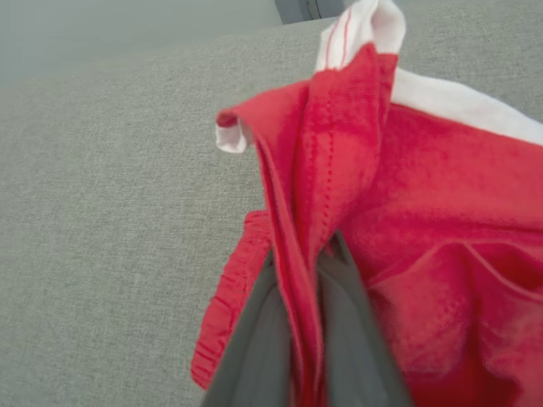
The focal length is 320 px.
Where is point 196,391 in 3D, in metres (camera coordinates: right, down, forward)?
(-0.037, 0.092, 0.162)

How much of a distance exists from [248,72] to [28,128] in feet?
0.738

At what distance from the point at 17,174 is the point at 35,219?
6.2 centimetres

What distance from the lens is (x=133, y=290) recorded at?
0.641 feet

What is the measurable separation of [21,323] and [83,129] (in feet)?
0.503

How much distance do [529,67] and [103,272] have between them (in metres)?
0.285

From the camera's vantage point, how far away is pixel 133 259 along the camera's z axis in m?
0.204

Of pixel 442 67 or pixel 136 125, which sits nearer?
pixel 442 67

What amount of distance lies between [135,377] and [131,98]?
211 millimetres

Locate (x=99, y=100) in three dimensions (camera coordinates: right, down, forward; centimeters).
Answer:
(-15.3, -9.2, 29.0)

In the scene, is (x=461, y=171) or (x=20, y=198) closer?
(x=461, y=171)

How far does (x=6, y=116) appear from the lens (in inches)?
13.28

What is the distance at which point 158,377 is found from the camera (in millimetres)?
172

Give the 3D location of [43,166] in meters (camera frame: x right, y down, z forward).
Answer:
(-0.189, -0.031, 0.273)

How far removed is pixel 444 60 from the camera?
0.624 ft

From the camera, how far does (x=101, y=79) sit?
30.7 centimetres

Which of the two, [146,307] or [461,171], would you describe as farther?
[146,307]

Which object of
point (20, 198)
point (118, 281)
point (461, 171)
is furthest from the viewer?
point (20, 198)

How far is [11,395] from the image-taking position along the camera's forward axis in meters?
0.202

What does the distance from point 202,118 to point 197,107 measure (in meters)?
0.014

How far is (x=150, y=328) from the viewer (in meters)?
0.183

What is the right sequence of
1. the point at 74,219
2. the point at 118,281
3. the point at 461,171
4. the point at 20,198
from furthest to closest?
the point at 20,198 > the point at 74,219 > the point at 118,281 > the point at 461,171

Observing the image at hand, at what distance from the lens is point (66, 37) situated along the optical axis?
66.9cm
